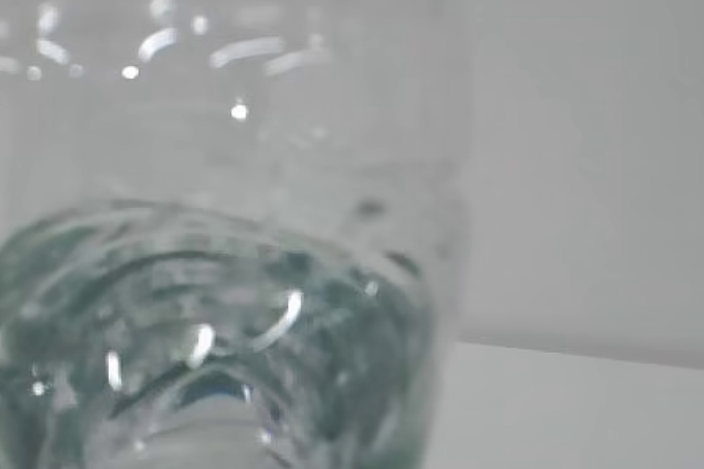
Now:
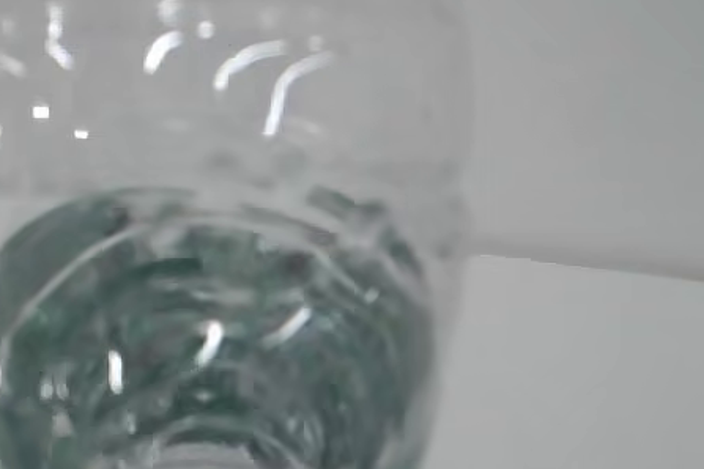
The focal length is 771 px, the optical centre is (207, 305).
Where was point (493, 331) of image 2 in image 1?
[558, 428]
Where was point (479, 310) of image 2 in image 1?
[538, 405]
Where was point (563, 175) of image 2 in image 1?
[619, 254]
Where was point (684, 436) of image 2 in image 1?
out of view
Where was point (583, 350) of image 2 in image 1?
[666, 449]
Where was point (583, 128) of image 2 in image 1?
[639, 201]
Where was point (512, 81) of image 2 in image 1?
[556, 152]
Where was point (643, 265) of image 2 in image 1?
out of view
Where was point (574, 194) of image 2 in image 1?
[632, 274]
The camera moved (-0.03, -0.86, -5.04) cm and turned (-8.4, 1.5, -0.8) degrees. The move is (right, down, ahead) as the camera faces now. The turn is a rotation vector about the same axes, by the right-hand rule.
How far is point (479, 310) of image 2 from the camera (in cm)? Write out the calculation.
Match in image 1: (538, 405)
Lens distortion: small
Without the rotation = (538, 405) rotated by (8.4, -1.5, 0.8) degrees = (511, 295)
Parallax in x = 511 − 479 = 32 px
Pixels from centre = 511 − 207 = 304 px
Depth = (focal length × move right − pixels from centre × move ahead) ÷ parallax = (771 × (-0.03) − 304 × (-5.04)) ÷ 32 = (-23.13 − (-1532.16)) ÷ 32 = 1509.03 ÷ 32 = 47.2 cm
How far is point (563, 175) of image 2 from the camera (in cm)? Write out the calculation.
Match in image 1: (619, 254)
Lens distortion: small
Without the rotation = (619, 254) rotated by (8.4, -1.5, 0.8) degrees = (603, 146)
Parallax in x = 603 − 563 = 40 px
Pixels from centre = 603 − 207 = 396 px
Depth = (focal length × move right − pixels from centre × move ahead) ÷ parallax = (771 × (-0.03) − 396 × (-5.04)) ÷ 40 = (-23.13 − (-1995.84)) ÷ 40 = 1972.71 ÷ 40 = 49.3 cm
